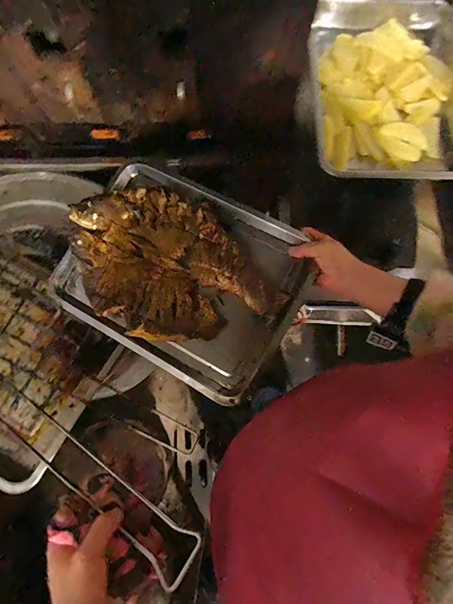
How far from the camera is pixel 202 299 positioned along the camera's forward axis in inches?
20.80

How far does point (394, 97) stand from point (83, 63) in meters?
0.564

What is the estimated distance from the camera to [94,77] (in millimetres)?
621

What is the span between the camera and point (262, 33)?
0.572m

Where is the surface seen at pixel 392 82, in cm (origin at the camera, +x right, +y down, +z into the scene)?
(30.3, -40.1, 61.0)

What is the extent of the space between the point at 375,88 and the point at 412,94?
66 mm

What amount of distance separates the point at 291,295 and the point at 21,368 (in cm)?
50.7

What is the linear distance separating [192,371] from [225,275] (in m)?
0.158

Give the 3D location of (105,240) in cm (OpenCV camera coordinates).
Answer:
(-20.7, -10.6, 57.3)

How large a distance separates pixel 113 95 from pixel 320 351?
0.613 m

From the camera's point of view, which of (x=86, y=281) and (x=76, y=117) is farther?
(x=76, y=117)

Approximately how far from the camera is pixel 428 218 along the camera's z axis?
699mm

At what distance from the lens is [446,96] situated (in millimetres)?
605

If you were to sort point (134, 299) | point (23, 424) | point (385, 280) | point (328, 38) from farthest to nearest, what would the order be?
point (328, 38)
point (23, 424)
point (134, 299)
point (385, 280)

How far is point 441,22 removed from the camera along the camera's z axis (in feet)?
2.051

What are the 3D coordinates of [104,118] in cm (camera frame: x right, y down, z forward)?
(-24.3, -36.6, 66.6)

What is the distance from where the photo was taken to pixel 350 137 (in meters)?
0.588

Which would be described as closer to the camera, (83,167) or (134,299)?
(134,299)

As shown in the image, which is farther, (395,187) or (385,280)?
(395,187)

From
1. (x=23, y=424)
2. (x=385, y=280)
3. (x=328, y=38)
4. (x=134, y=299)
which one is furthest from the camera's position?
(x=328, y=38)

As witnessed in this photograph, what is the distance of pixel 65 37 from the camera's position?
22.51 inches

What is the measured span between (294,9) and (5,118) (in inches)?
22.73

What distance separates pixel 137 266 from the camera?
55.2 centimetres
